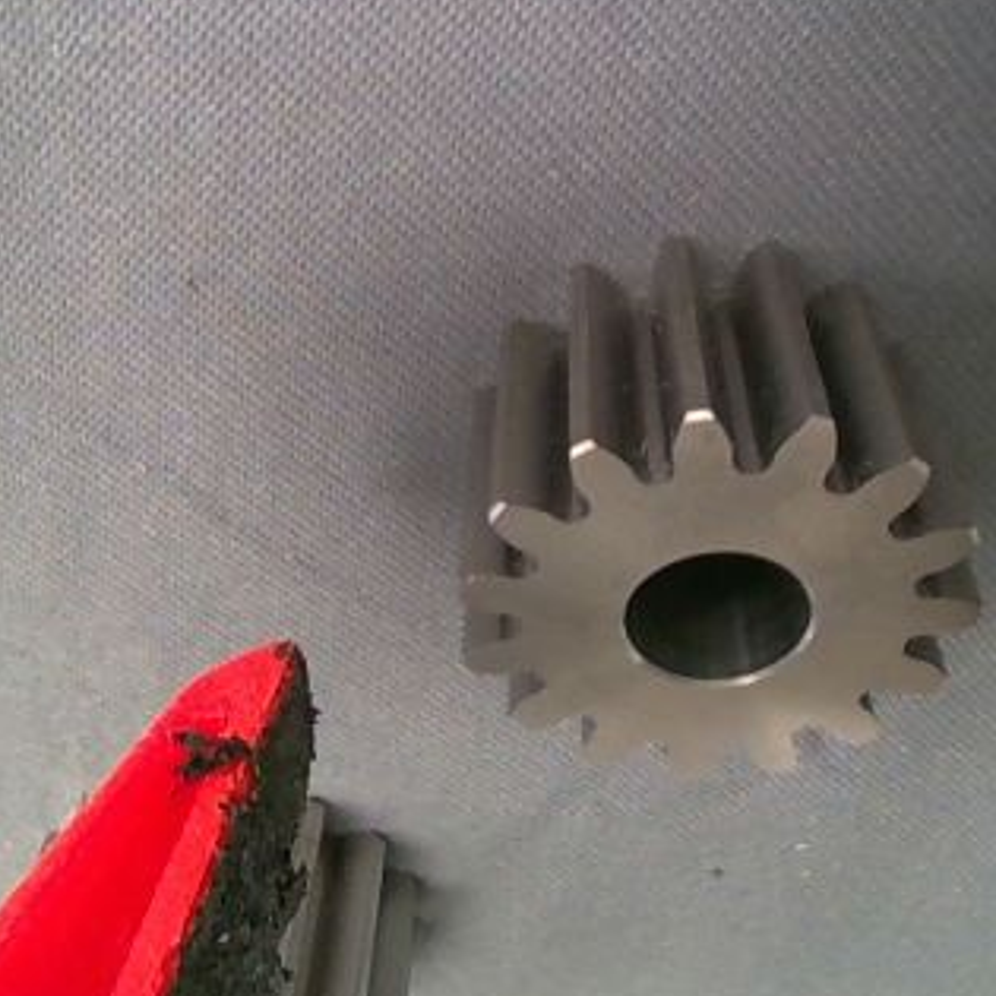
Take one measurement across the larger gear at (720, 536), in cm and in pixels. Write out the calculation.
Real span ≈ 4.1 cm
Opposite edges: (720, 298), (720, 757)
Span in the image = 757 - 298 = 459 px
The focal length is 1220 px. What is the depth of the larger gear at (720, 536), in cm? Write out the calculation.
Depth = focal length × real span / span in the image = 1220 × 4.1 / 459 = 10.9 cm
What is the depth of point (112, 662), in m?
0.139
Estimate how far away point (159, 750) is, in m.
0.077
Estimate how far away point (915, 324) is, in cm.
11.4
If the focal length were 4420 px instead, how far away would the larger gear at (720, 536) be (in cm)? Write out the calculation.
Depth = focal length × real span / span in the image = 4420 × 4.1 / 459 = 39.5 cm
